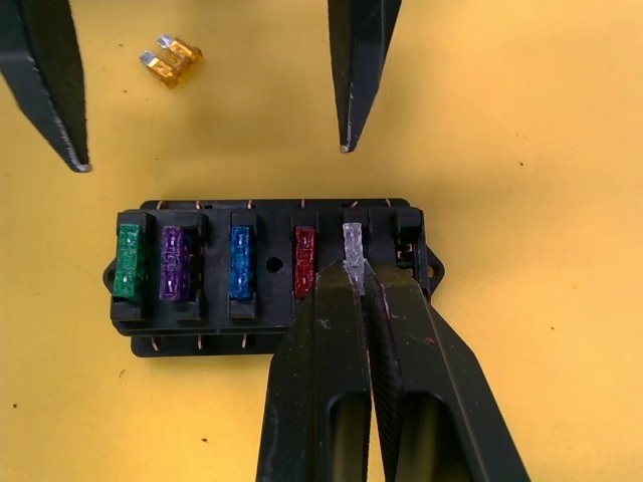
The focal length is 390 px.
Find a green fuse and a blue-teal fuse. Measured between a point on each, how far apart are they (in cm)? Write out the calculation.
Green fuse: pixel (131, 251), depth ≈ 11.0 cm
Blue-teal fuse: pixel (239, 233), depth ≈ 11.5 cm
Offset in the image plane ≈ 3.1 cm
Depth offset = 11.5 − 11.0 = 0.5 cm
Straight-line distance = √(offset in the image plane² + depth offset²) = √(3.1² + 0.5²) = 3.1 cm
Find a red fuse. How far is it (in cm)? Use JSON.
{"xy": [304, 233], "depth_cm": 11.6}
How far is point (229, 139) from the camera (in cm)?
14.6
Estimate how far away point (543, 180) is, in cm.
14.7
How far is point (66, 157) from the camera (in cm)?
9.7
